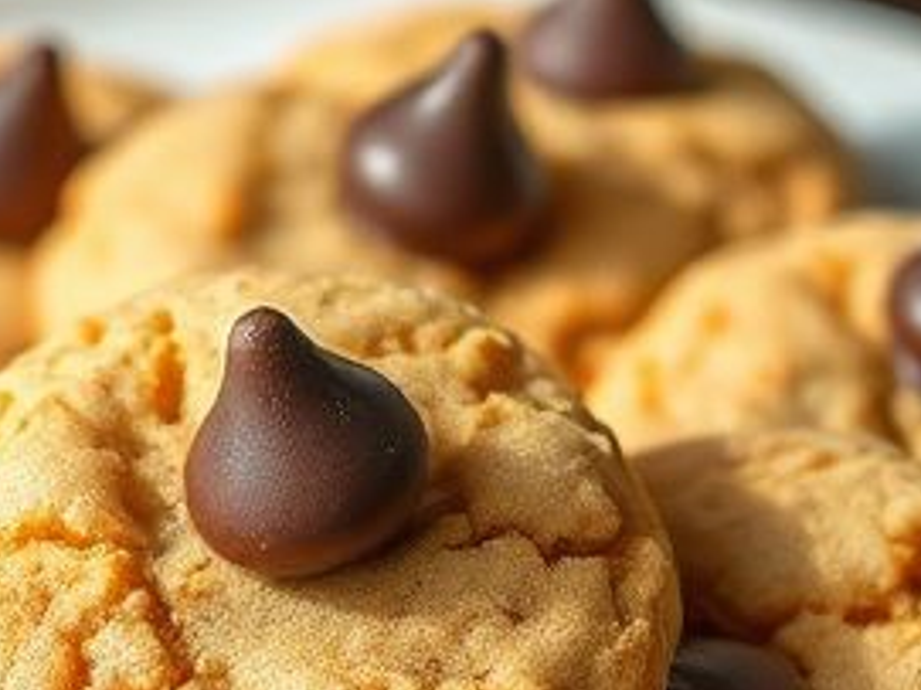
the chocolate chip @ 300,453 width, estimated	1.8 centimeters
